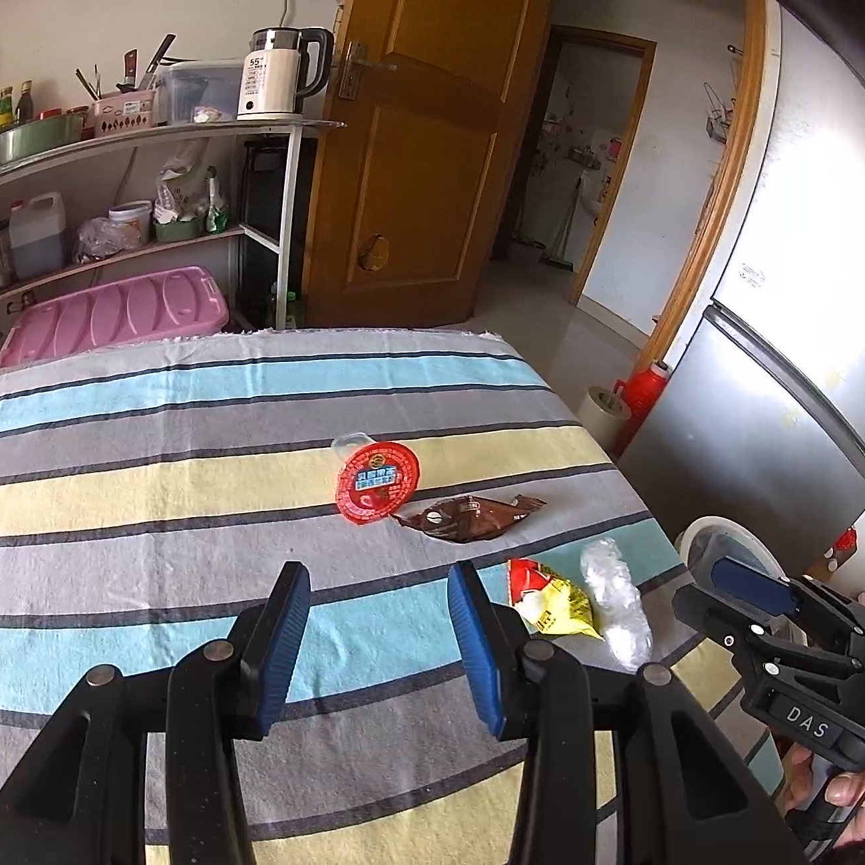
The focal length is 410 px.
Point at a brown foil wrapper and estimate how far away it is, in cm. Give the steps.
Position in the image: (467, 519)
Edge pixels: (469, 495), (470, 541)
Apparent size = √((470 − 469)² + (541 − 495)²) = 46 px
True size ≈ 2.6 cm
Depth = focal length × true size ÷ apparent size = 410 × 2.6 ÷ 46 = 23.2 cm
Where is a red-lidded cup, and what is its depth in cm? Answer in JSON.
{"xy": [380, 483], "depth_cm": 21.3}
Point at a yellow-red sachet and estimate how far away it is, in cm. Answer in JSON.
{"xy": [553, 599], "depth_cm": 18.3}
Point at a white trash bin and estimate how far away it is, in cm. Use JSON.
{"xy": [700, 533], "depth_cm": 33.1}
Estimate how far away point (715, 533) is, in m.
0.341
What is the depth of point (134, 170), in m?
0.764
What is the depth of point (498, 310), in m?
1.821
